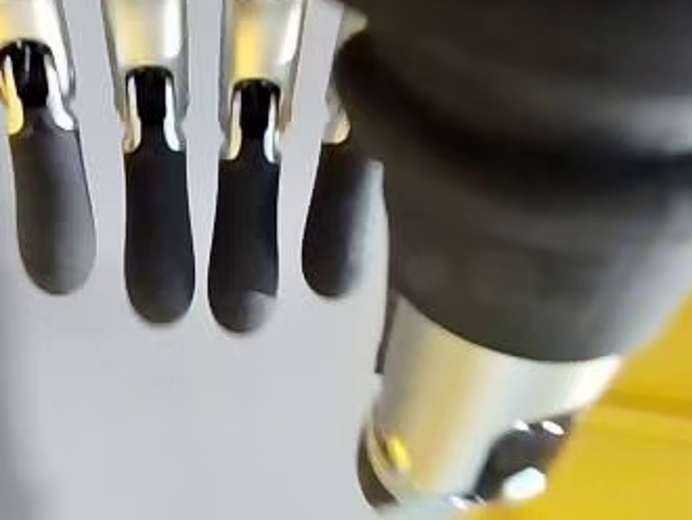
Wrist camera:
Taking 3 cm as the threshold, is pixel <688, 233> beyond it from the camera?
yep

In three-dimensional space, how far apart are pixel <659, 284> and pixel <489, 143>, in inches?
1.3 in

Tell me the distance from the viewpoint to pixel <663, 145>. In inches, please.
2.8 in

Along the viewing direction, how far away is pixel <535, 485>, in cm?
10.3 cm

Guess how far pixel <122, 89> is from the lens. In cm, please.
13.2 cm

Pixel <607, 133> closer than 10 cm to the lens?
yep

